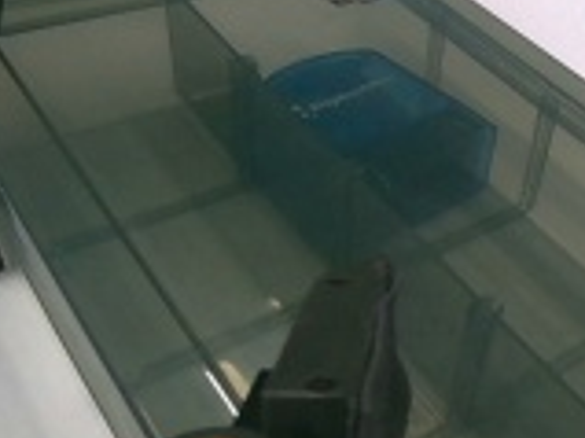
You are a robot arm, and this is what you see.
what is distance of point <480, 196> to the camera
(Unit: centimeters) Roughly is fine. Point <480, 196> sits about 23 cm away.
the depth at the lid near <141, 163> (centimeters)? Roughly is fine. Roughly 24 cm.
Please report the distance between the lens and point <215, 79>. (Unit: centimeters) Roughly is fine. Roughly 23 cm.
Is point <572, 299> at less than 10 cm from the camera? Nope.
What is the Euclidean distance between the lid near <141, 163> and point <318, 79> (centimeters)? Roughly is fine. About 6 cm apart.
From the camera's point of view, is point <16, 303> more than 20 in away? Nope.
